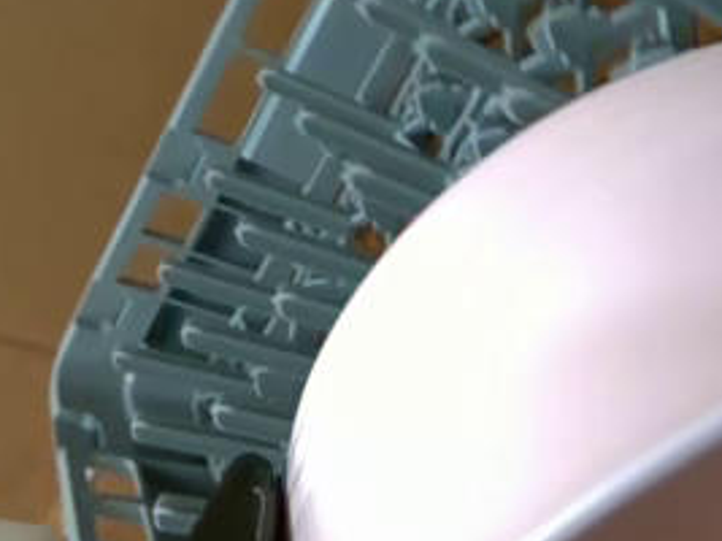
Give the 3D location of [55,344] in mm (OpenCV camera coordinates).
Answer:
(-210, 51, 596)

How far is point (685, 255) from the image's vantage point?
0.07 meters

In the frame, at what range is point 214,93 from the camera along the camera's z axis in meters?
0.45

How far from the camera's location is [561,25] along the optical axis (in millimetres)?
336

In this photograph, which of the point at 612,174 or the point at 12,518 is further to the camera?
the point at 12,518

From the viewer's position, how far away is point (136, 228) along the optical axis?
46.2 cm

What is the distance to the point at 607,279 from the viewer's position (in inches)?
2.89

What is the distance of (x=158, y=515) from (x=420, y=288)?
376mm

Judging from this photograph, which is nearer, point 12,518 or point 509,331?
point 509,331

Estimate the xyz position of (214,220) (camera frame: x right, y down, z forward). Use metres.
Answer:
(-0.080, -0.028, 0.477)

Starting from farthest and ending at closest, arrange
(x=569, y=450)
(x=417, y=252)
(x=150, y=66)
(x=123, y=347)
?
1. (x=150, y=66)
2. (x=123, y=347)
3. (x=417, y=252)
4. (x=569, y=450)

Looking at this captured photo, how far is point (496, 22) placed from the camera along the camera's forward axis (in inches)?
15.04

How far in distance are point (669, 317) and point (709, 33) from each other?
0.26 metres

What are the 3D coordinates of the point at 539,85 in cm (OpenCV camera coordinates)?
(6.9, -7.2, 34.3)

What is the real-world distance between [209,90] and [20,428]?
315mm

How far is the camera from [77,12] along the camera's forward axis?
1.626 ft

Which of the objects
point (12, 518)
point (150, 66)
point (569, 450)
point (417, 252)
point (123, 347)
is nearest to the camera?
point (569, 450)

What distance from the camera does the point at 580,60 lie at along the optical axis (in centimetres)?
33.7

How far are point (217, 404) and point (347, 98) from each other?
0.575ft

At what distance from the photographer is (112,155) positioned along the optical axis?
1.792 ft

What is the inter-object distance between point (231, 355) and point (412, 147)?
0.514 ft

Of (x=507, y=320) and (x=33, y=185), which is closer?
(x=507, y=320)

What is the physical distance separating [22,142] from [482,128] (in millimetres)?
303
